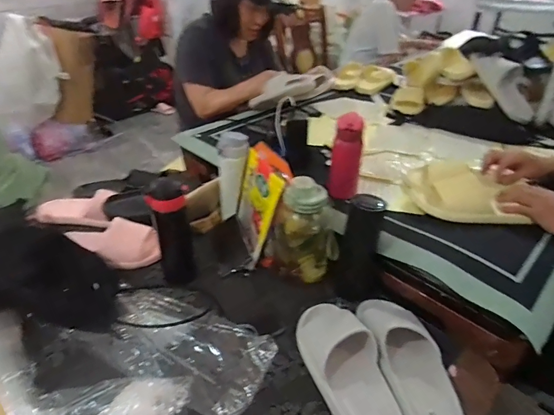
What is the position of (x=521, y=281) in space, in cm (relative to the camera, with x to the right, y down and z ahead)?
(40.7, 12.3, 63.9)

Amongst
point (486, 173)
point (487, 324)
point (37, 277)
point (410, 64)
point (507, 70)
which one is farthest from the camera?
point (410, 64)

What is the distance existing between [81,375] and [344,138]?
625 mm

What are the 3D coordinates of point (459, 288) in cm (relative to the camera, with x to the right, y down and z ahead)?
(29.8, 13.2, 62.8)

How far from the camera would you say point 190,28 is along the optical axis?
4.295ft

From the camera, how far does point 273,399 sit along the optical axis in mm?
578

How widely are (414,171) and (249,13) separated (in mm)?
771

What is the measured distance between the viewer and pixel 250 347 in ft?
2.09

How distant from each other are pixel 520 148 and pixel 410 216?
50.7cm

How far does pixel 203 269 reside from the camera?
0.77 meters

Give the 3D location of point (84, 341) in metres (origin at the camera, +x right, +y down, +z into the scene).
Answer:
(-0.323, 0.225, 0.661)

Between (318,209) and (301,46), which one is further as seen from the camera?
(301,46)

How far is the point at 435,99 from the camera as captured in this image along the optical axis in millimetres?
1324

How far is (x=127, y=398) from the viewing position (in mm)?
534

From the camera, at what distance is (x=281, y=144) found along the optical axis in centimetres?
97.3

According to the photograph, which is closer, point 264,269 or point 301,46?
point 264,269

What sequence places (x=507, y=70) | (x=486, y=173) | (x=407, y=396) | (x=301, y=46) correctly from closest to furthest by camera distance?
(x=407, y=396)
(x=486, y=173)
(x=507, y=70)
(x=301, y=46)

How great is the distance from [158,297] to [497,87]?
1.13m

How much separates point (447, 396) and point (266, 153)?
1.866 feet

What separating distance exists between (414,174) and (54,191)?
6.555 feet

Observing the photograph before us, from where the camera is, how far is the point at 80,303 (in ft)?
2.40

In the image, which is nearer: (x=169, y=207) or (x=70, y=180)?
(x=169, y=207)

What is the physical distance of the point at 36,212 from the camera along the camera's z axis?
0.93m
